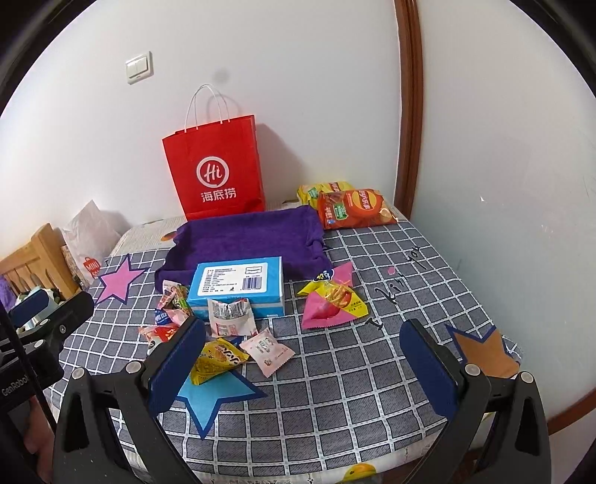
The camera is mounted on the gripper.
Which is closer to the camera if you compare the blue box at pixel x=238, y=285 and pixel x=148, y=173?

The blue box at pixel x=238, y=285

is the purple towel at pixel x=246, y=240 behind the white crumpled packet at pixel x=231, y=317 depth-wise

Yes

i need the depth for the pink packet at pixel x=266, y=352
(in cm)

29.8 centimeters

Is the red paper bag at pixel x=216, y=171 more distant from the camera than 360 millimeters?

Yes

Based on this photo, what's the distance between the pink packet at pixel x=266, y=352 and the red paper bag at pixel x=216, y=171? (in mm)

434 millimeters

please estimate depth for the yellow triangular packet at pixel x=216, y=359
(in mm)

269 millimeters

